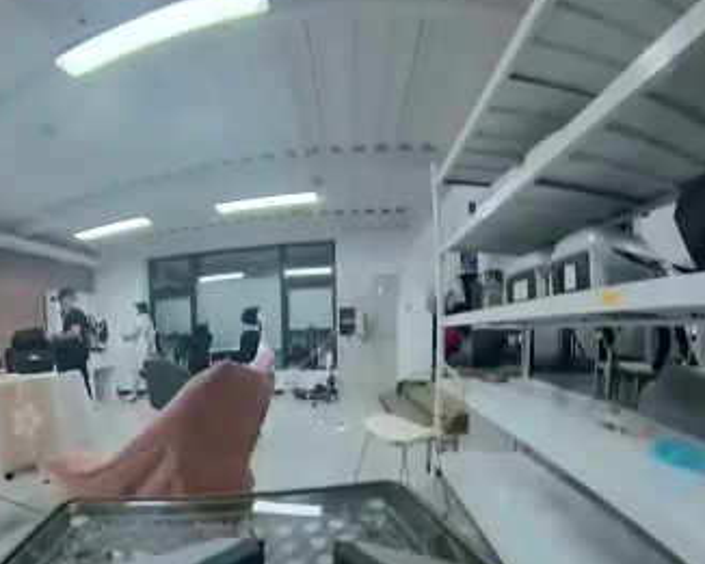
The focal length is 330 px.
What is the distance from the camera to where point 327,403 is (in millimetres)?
4311

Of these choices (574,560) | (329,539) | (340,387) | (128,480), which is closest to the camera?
(329,539)

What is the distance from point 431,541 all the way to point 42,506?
86.29 inches

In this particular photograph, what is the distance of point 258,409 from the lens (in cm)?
85.7

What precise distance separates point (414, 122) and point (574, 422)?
287.7 cm

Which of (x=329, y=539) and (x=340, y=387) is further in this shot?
(x=340, y=387)

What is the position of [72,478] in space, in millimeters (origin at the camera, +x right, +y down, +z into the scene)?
(-783, 505, 583)

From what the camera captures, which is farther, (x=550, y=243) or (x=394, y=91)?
(x=394, y=91)

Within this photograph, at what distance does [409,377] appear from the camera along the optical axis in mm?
4559

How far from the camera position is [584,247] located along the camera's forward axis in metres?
0.981

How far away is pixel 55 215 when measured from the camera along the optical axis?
3.416 metres

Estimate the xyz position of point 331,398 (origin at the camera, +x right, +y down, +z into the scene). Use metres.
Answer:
(-0.272, 1.674, 4.487)

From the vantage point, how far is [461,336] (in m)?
4.874

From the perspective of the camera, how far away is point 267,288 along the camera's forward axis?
15.988 feet

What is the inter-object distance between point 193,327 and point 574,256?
16.064 ft

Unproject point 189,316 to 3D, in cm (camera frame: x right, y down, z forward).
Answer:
(-254.6, 45.0, 470.8)

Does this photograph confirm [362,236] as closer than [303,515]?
No

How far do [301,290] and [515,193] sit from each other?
405.3 centimetres

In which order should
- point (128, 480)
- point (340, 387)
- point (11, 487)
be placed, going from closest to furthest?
point (128, 480) → point (11, 487) → point (340, 387)

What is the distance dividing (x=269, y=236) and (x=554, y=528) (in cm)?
475.4

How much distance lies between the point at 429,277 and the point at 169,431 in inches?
186.03

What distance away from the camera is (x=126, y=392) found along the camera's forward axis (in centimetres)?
441.8

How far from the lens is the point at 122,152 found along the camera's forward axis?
9.334ft
